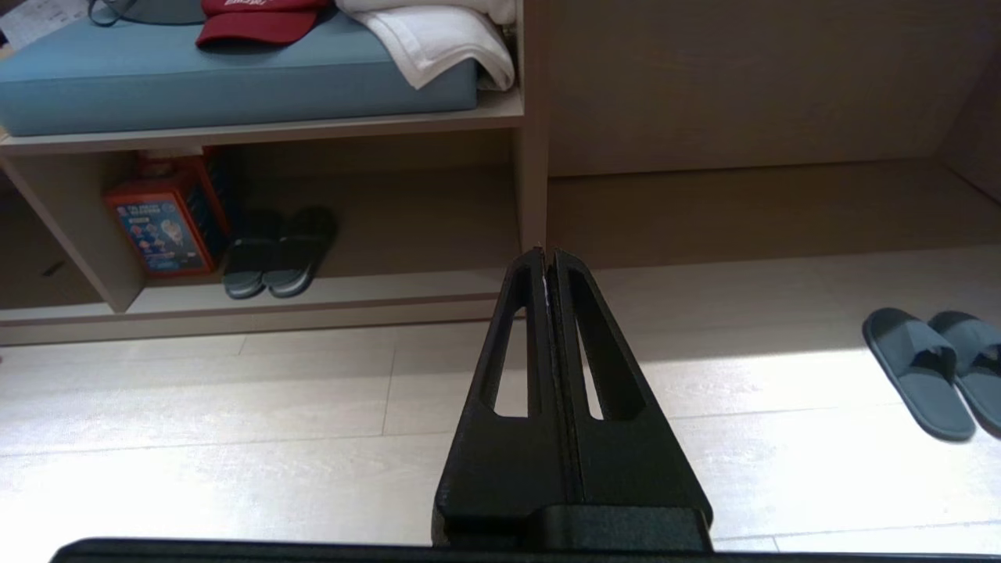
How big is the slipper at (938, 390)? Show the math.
Real span ≈ 25.7 cm
Edges: (885, 308), (969, 437)
Span in the image = √((969 − 885)² + (437 − 308)²) = 154 px
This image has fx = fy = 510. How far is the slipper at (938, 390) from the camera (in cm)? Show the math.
Depth = focal length × real span ÷ span in the image = 510 × 25.7 ÷ 154 = 85.1 cm
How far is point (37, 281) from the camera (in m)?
1.056
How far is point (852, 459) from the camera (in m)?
0.788
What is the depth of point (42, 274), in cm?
107.2
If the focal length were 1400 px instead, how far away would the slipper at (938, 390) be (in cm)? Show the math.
Depth = focal length × real span ÷ span in the image = 1400 × 25.7 ÷ 154 = 233.6 cm
